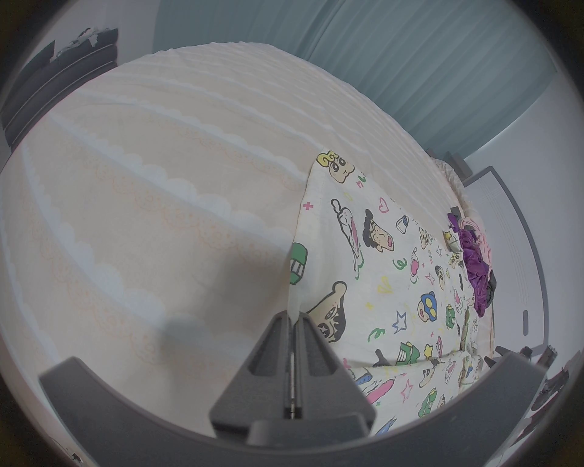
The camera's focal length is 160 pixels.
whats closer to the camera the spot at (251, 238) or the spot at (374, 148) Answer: the spot at (251, 238)
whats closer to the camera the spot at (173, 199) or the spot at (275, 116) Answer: the spot at (173, 199)
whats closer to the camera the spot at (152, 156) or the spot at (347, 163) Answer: the spot at (152, 156)
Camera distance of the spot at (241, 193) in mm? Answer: 119 millimeters
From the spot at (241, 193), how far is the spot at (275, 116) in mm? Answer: 150 millimeters
